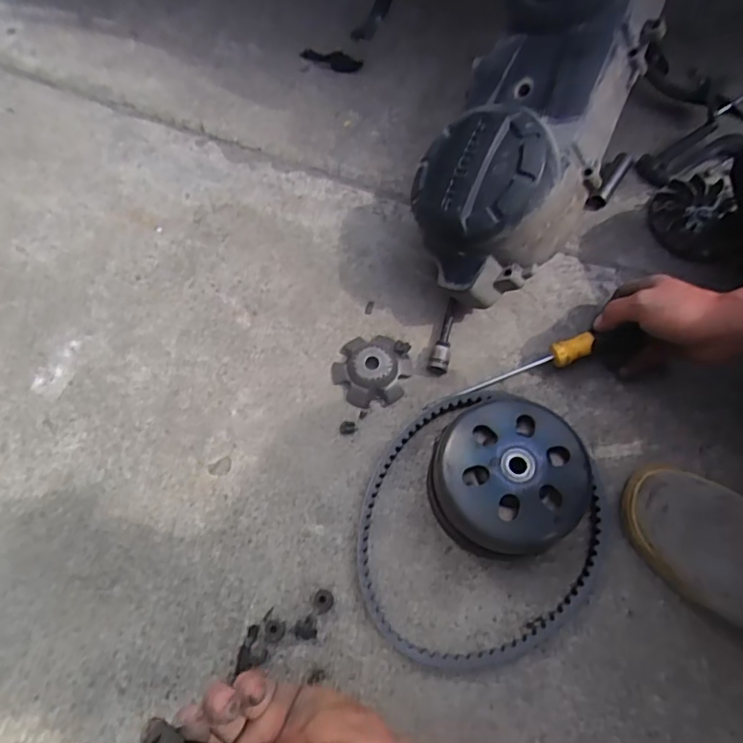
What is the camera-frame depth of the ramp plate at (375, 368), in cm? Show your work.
Edges: (331, 372), (410, 372)
Physical size across the view: about 8.5 cm
Size in the image = 410 - 331 = 79 px
Focal length: about 560 px
Distance from the camera = focal length * physical size / size in the image = 560 * 8.5 / 79 = 60.3 cm
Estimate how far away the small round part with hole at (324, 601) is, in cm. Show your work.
Edges: (323, 588), (323, 614)
Physical size across the view: about 2.4 cm
Size in the image = 614 - 588 = 26 px
Distance from the camera = focal length * physical size / size in the image = 560 * 2.4 / 26 = 51.7 cm
